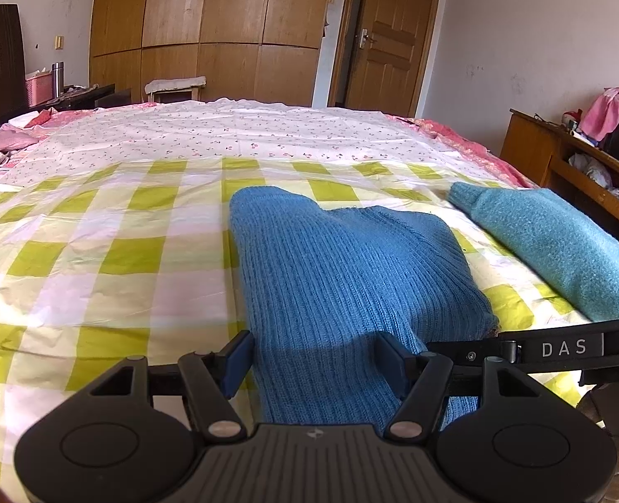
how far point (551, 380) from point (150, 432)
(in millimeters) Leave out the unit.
283
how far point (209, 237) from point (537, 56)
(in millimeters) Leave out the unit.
2347
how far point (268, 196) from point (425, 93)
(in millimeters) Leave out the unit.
3109
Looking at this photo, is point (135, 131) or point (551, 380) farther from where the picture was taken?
point (135, 131)
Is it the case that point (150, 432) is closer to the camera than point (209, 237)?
yes
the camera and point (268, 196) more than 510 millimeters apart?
no
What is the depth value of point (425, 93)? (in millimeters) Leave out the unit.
2668
